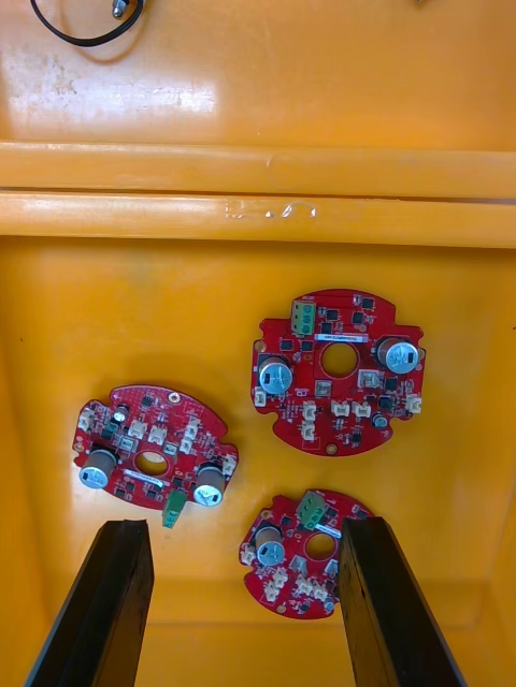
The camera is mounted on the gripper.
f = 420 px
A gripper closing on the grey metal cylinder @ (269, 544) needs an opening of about 1.6 cm.
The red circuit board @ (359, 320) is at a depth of 22.1 cm.
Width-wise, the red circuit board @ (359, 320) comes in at 9.1 cm.
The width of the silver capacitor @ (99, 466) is 1.5 cm.
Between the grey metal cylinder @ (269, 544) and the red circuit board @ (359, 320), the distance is 13.9 cm.
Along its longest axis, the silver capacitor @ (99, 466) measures 2.1 cm.
